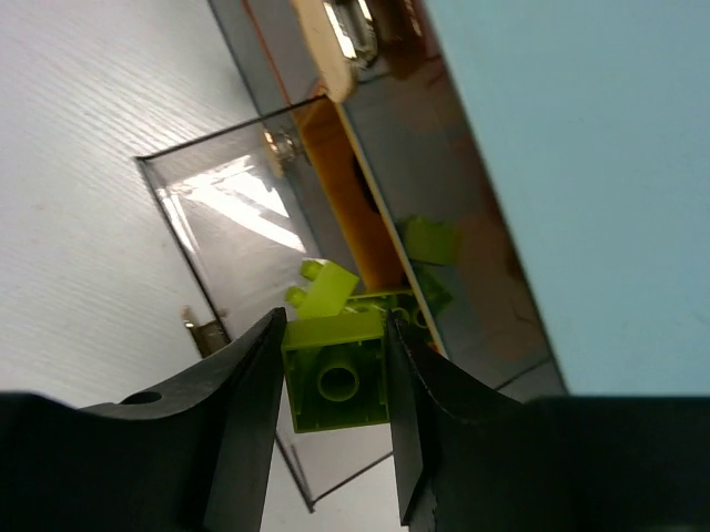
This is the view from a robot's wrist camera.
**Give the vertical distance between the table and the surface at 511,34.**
It's 0.232m up.

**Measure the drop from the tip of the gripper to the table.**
I'd estimate 0.182m.

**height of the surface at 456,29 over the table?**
It's 0.232m up.

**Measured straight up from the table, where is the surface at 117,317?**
It's 0.000m up.

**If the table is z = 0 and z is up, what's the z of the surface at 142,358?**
Its height is 0.000m.

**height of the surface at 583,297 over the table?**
It's 0.233m up.

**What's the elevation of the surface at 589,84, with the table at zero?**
It's 0.232m up.

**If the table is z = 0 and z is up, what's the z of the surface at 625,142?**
It's 0.232m up.

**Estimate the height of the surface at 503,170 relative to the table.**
It's 0.233m up.

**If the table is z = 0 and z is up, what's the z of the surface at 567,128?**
It's 0.232m up.

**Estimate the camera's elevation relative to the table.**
It's 0.326m up.

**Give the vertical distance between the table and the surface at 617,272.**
It's 0.232m up.

